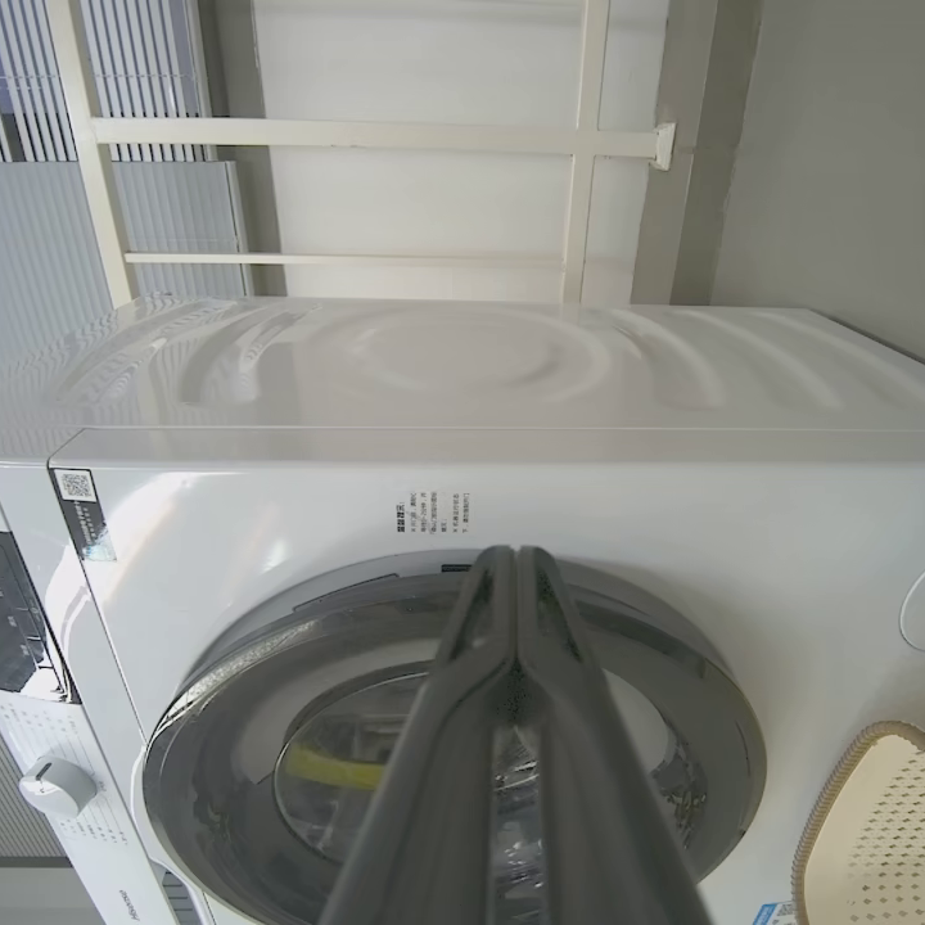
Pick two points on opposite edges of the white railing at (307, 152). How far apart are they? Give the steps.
True size ≈ 91.6 cm
Edges: (76, 152), (671, 152)
Size in pixels = 671 - 76 = 595 px
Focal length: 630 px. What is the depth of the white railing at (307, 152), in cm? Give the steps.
Distance = focal length · true size / size in pixels = 630 · 91.6 / 595 = 97.0 cm
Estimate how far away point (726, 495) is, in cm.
38.6
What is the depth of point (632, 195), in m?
1.109
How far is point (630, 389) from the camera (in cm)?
47.3
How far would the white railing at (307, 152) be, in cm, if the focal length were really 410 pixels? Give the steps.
Distance = focal length · true size / size in pixels = 410 · 91.6 / 595 = 63.1 cm
